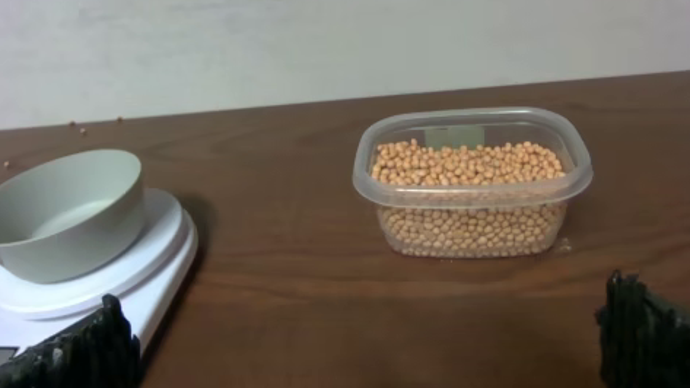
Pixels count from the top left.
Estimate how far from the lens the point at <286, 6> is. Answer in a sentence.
The point at <286, 6> sits about 56.1cm away.
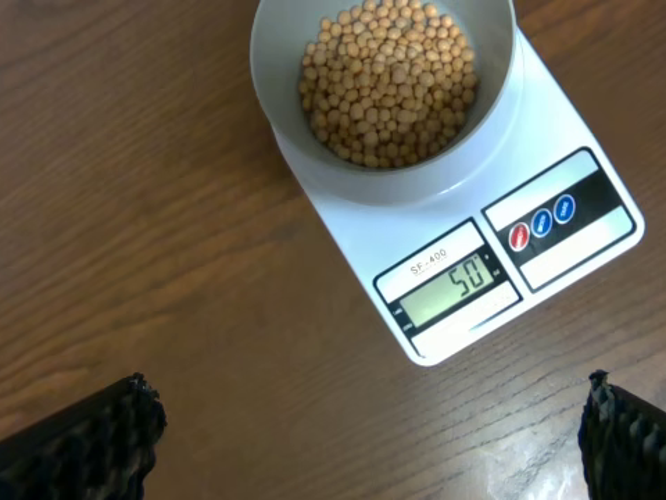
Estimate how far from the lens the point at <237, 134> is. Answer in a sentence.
The point at <237, 134> sits about 30.3cm away.
